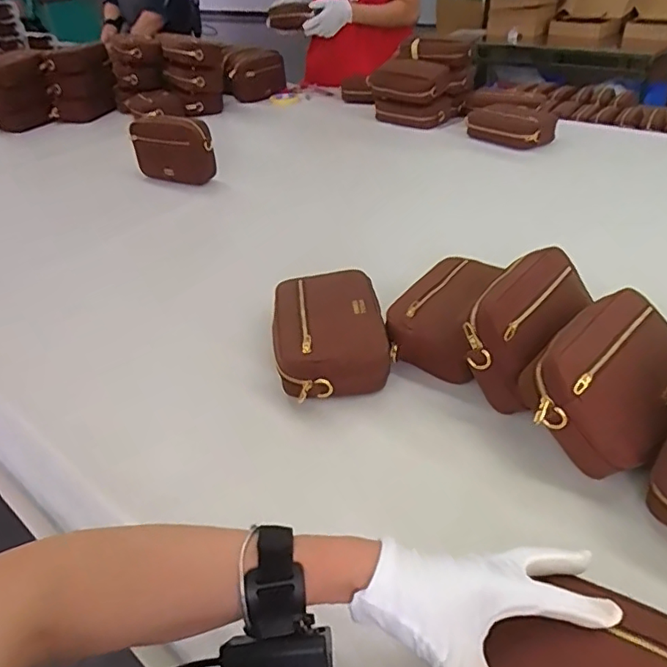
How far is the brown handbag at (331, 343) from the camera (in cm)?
68.9
